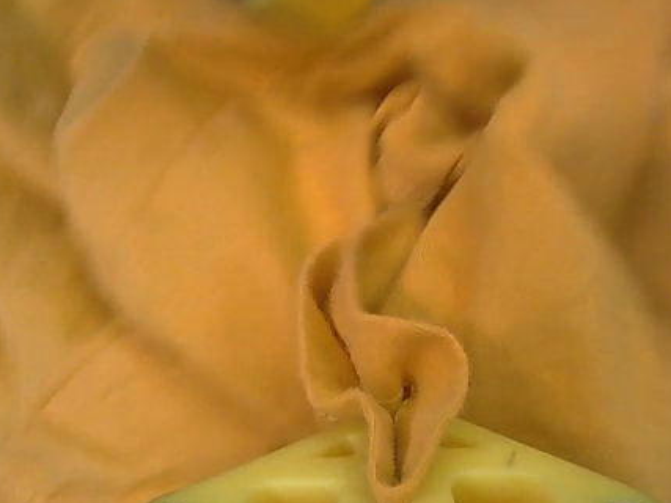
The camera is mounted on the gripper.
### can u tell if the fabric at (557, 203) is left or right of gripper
right

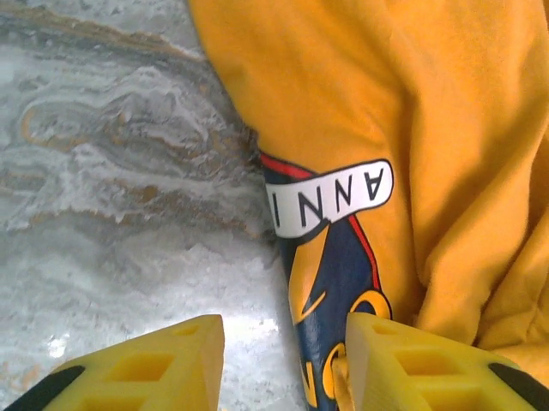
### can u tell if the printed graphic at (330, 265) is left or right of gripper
right

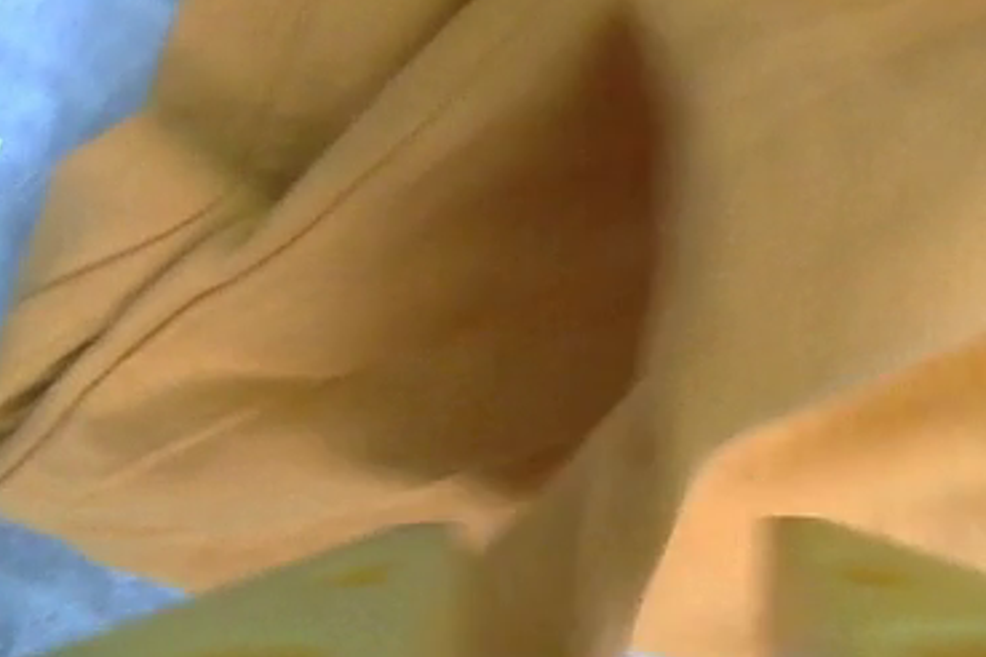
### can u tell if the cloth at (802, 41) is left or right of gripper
right

